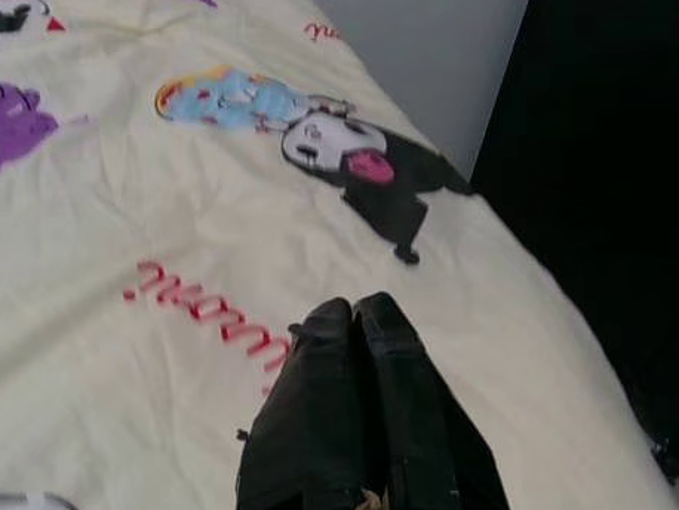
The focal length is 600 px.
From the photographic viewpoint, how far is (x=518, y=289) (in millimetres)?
381

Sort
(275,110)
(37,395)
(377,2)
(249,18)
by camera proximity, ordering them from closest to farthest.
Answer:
(37,395) < (275,110) < (249,18) < (377,2)

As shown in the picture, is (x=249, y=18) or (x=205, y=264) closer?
(x=205, y=264)

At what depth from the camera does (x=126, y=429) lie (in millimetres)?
253

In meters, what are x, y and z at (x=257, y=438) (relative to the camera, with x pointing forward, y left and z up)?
(0.081, 0.011, -0.025)

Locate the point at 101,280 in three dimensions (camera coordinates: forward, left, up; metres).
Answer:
(0.326, 0.133, -0.014)

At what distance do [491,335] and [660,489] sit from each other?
4.11 inches

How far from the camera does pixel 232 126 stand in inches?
19.17

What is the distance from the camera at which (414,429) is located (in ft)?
0.232

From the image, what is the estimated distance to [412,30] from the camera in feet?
3.145

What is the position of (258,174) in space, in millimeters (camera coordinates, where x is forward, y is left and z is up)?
(441, 60, 60)

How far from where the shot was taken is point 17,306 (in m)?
0.299

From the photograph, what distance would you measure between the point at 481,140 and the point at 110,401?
3.329 feet

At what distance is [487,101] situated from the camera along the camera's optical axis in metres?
1.101

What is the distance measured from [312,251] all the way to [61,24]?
1.329 feet

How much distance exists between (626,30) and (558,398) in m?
0.719

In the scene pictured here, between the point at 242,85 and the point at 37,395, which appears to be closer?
the point at 37,395

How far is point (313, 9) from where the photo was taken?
0.734m

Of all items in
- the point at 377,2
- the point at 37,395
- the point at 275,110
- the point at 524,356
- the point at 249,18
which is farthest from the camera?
the point at 377,2

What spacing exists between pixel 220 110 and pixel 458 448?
470mm

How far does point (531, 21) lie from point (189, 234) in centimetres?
82.4

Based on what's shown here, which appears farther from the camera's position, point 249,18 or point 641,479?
point 249,18

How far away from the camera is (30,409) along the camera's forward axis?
25.0 centimetres
